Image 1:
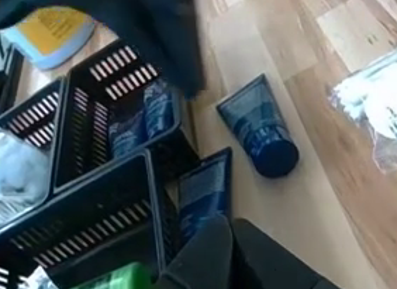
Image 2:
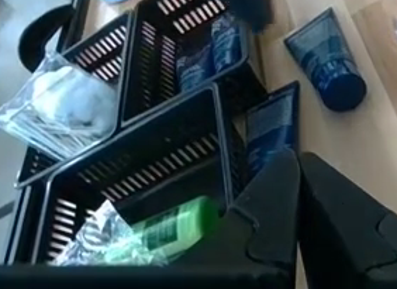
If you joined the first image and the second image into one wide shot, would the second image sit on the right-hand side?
no

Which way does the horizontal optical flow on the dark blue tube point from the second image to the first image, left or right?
left

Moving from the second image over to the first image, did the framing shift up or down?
up

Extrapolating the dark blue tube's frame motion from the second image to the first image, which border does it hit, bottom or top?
bottom

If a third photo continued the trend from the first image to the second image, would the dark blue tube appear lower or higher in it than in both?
higher

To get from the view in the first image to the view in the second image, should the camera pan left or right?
left

